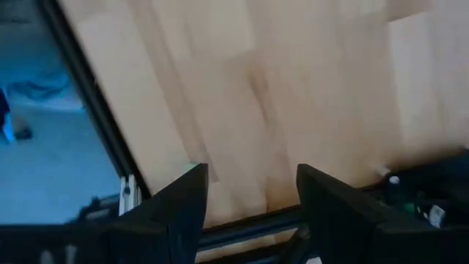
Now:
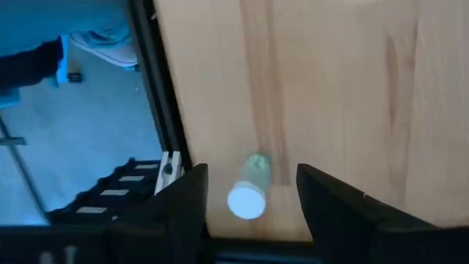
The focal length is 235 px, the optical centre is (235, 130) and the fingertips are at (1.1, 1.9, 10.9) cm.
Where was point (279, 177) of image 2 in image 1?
[210, 176]
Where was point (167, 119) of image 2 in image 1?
[117, 150]
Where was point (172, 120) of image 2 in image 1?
[122, 151]
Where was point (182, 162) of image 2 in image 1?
[136, 182]
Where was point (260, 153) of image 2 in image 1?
[191, 163]
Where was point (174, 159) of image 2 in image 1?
[130, 181]
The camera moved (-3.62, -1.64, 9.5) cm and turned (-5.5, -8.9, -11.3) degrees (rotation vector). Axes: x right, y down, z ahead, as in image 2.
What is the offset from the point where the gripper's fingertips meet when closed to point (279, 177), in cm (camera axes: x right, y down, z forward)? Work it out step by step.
Match in image 1: (210, 176)
Lens distortion: small
Without the rotation = (210, 176) rotated by (5.5, 8.9, 11.3) degrees = (240, 151)
Parallax in x = 240 − 279 = -39 px
Pixels from centre = 240 − 235 = 5 px
Depth = (focal length × move right − pixels from centre × move ahead) ÷ parallax = (235 × (-3.62) − 5 × 9.5) ÷ (-39) = (-850.7 − 47.5) ÷ (-39) = -898.2 ÷ (-39) = 23.0 cm
Right of the camera = (x − centre x) × depth ÷ focal length = (279 − 235) × 23.0 ÷ 235 = 4.3 cm
Down from the camera = (y − centre y) × depth ÷ focal length = (177 − 130) × 23.0 ÷ 235 = 4.6 cm
Offset = (right, down, depth) − fingertips = (4.3, 4.6, 23.0) − (1.1, 1.9, 10.9) = (3.2, 2.7, 12.1) cm
Between the fingers? no
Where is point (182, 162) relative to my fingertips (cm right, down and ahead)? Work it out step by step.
Match in image 1: (136, 182)
Lens distortion: small
Without the rotation = (136, 182) rotated by (5.5, 8.9, 11.3) degrees = (172, 141)
Parallax in y = 141 − 162 = -21 px
Pixels from centre = 141 − 130 = 11 px
Depth = (focal length × move down − pixels from centre × move ahead) ÷ parallax = (235 × (-1.64) − 11 × 9.5) ÷ (-21) = (-385.4 − 104.5) ÷ (-21) = -489.9 ÷ (-21) = 23.3 cm
Right of the camera ≈ -5.4 cm
Down from the camera ≈ 3.1 cm
Offset = (right, down, depth) − fingertips = (-5.4, 3.1, 23.3) − (1.1, 1.9, 10.9) = (-6.5, 1.2, 12.4) cm
Between the fingers? no
